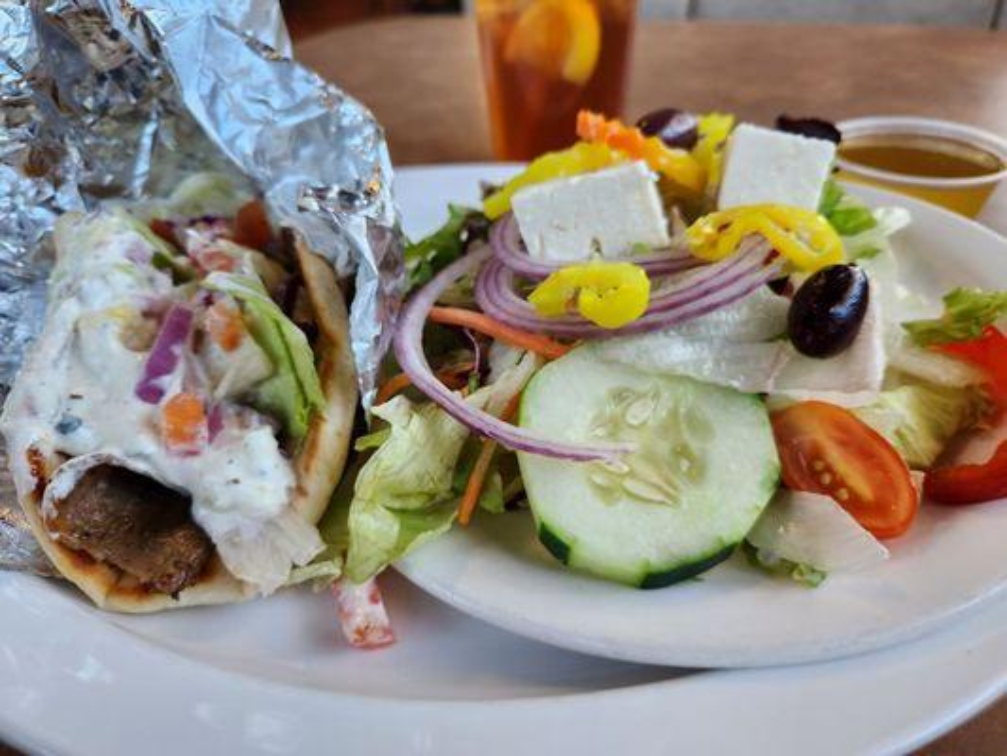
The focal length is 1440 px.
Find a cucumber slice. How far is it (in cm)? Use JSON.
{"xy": [654, 481], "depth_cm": 27.3}
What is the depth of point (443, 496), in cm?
28.9
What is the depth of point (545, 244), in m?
0.31
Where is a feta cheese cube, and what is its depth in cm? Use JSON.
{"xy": [592, 214], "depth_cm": 30.9}
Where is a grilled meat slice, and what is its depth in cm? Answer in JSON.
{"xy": [133, 528], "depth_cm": 28.0}
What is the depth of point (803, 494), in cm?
27.3
